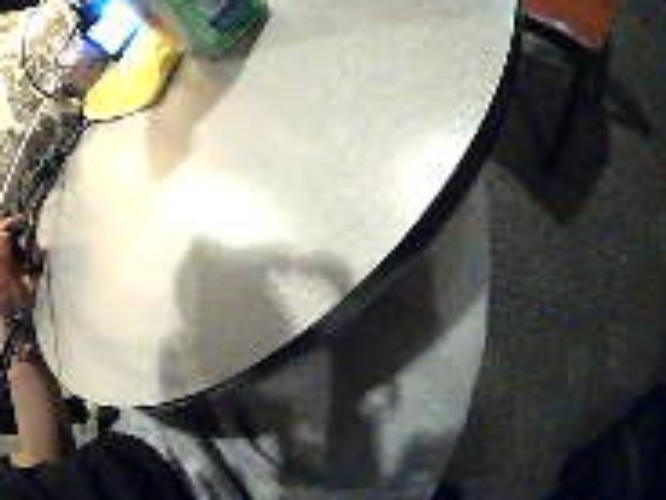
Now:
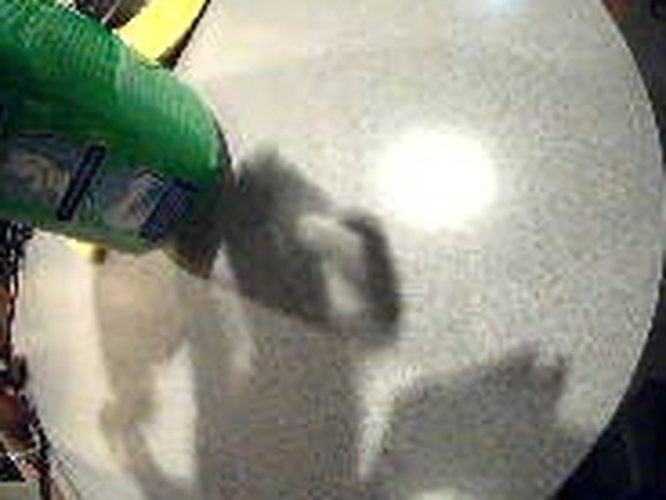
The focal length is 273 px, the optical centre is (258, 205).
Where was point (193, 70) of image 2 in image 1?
out of view
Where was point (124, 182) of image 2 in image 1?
out of view
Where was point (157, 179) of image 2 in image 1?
out of view
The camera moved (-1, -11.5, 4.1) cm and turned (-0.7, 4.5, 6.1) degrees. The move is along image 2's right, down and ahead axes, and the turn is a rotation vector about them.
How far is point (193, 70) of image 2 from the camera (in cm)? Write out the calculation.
In image 1: out of view, so can't triangulate
Depth by eye ≈ 16.3 cm
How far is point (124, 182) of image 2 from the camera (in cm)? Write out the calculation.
In image 1: out of view, so can't triangulate
Depth by eye ≈ 8.3 cm
